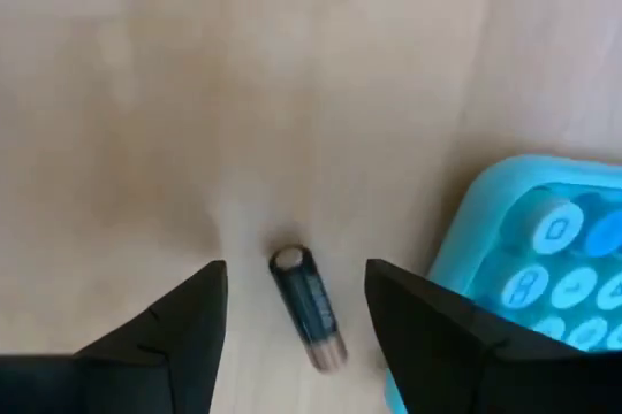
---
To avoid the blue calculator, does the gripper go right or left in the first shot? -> left
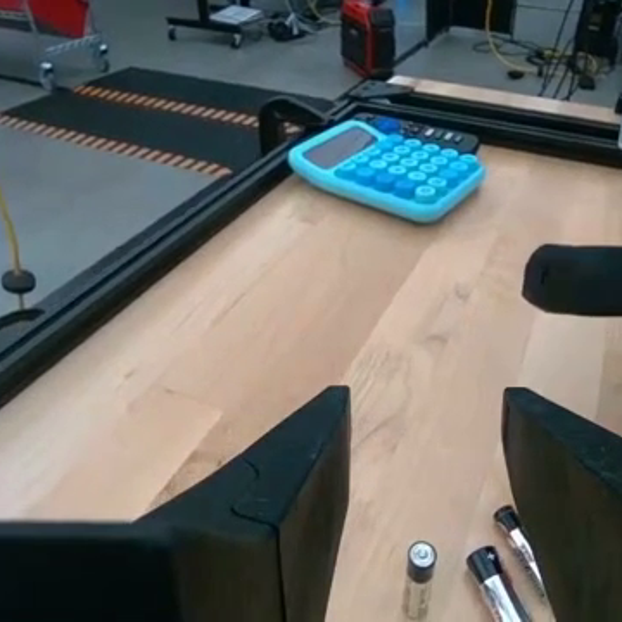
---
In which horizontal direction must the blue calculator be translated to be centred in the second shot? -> left
